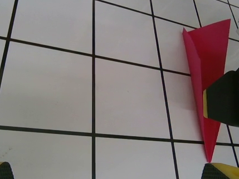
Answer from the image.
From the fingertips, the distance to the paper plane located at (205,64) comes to 268 mm.
